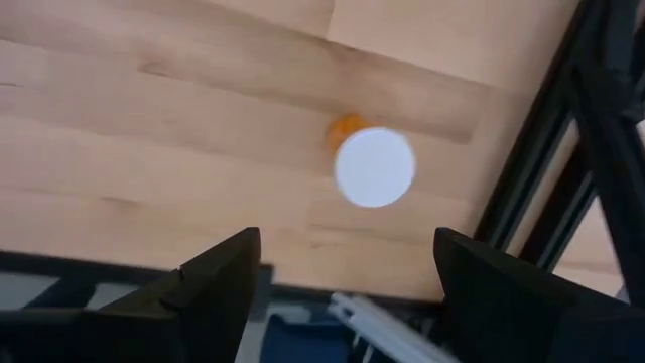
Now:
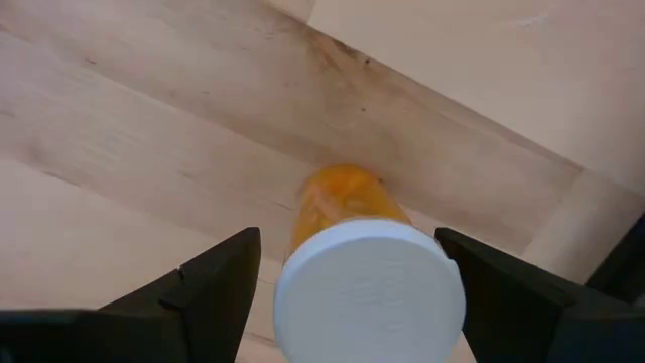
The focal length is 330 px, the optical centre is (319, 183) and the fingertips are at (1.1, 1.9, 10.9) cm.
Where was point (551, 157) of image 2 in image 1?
[472, 84]
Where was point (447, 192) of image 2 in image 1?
[417, 115]
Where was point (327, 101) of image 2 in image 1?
[342, 79]
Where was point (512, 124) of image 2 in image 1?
[446, 70]
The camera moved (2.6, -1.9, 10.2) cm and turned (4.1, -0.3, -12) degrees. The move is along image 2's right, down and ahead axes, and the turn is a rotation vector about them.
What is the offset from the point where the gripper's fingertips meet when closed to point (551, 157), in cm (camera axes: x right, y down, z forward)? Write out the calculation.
Same point in image 1: (472, 84)
Lens distortion: small
Without the rotation = (472, 84) rotated by (-4.1, 0.3, 12) degrees = (486, 142)
Disparity in x = 486 − 551 = -65 px
Pixels from centre = 486 − 319 = 167 px
Depth = (focal length × move right − pixels from centre × move ahead) ÷ disparity = (330 × 2.6 − 167 × 10.2) ÷ (-65) = (858 − 1703.4) ÷ (-65) = -845.4 ÷ (-65) = 13.0 cm
Right of the camera ≈ 9.3 cm
Down from the camera ≈ -1.0 cm
Offset = (right, down, depth) − fingertips = (9.3, -1.0, 13.0) − (1.1, 1.9, 10.9) = (8.2, -2.9, 2.1) cm
If I closed now, would that point be between the fingertips? no
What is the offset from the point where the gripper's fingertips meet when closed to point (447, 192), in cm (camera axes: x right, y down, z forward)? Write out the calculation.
Same point in image 1: (417, 115)
Lens distortion: small
Without the rotation = (417, 115) rotated by (-4.1, 0.3, 12) degrees = (427, 161)
Disparity in y = 161 − 192 = -31 px
Pixels from centre = 161 − 183 = -22 px
Depth = (focal length × move down − pixels from centre × move ahead) ÷ disparity = (330 × (-1.9) − (-22) × 10.2) ÷ (-31) = (-627 − (-224.4)) ÷ (-31) = -402.6 ÷ (-31) = 13.0 cm
Right of the camera = (x − centre x) × depth ÷ focal length = (447 − 319) × 13.0 ÷ 330 = 5.0 cm
Down from the camera = (y − centre y) × depth ÷ focal length = (192 − 183) × 13.0 ÷ 330 = 0.4 cm
Offset = (right, down, depth) − fingertips = (5.0, 0.4, 13.0) − (1.1, 1.9, 10.9) = (3.9, -1.5, 2.1) cm
If I closed now, would that point be between the fingertips? no
